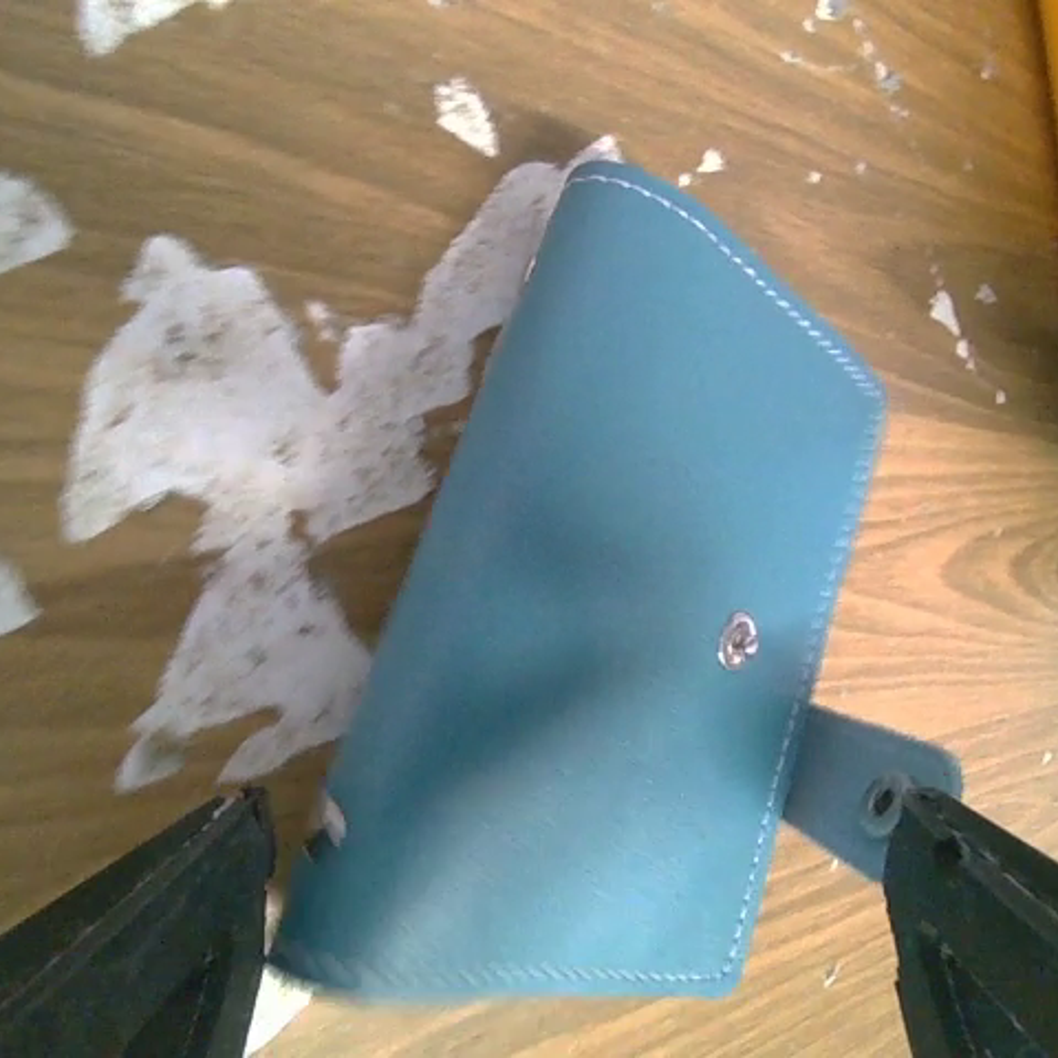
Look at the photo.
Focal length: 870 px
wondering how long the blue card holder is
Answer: ~0.104 meters
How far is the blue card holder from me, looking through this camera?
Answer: ~0.109 meters
